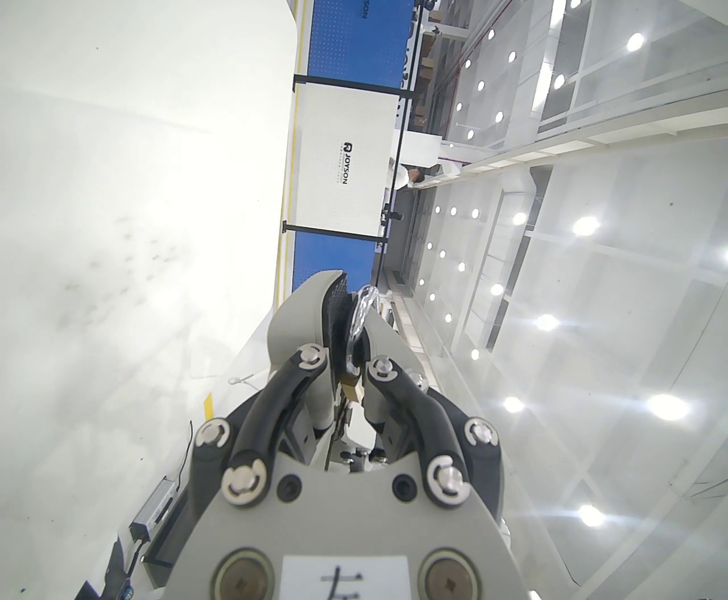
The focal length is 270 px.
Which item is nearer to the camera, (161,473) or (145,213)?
(145,213)

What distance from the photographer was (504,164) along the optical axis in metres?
8.571

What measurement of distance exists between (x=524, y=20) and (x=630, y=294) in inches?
343.72

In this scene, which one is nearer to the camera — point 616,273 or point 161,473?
point 161,473

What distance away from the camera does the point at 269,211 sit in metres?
0.540

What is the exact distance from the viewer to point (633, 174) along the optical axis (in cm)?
515.1

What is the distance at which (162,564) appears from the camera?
125.1 cm

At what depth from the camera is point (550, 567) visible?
5487 mm

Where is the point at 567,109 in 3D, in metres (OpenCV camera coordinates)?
(5.545, -4.976, 6.570)

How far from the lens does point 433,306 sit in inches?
438.84

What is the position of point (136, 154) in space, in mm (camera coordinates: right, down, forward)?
(-162, -108, 191)

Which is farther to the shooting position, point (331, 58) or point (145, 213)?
point (331, 58)

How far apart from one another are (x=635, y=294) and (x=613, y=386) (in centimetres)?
188.1

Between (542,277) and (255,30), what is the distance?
8435mm

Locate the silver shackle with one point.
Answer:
(365, 301)

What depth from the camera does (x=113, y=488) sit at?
0.743ft

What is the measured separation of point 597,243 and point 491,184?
4.501m

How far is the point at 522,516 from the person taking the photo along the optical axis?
6.395 metres
